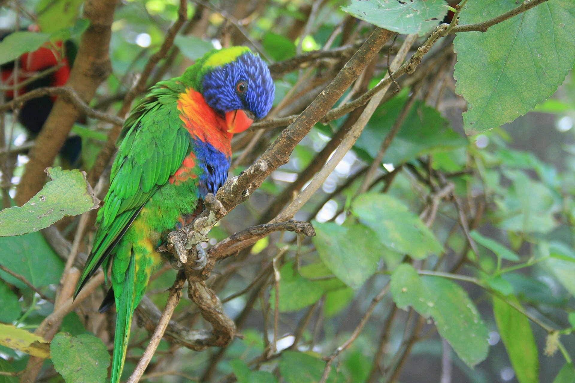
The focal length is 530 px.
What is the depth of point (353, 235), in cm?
35.4
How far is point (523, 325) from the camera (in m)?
0.374
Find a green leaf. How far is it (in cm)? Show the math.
Position in the image: (409, 134)
Edges: (362, 132), (467, 141)
Size in pixels = sqrt((467 - 362)^2 + (141 - 132)^2) = 105 px
Actual size: about 8.5 cm
Depth = focal length * actual size / size in pixels = 530 * 8.5 / 105 = 42.9 cm
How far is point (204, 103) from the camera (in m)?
0.427
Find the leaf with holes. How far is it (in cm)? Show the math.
Position in the image: (395, 225)
Edges: (357, 197), (435, 252)
Size in pixels = sqrt((435 - 357)^2 + (252 - 197)^2) = 95 px
Actual size: about 6.6 cm
Depth = focal length * actual size / size in pixels = 530 * 6.6 / 95 = 36.8 cm
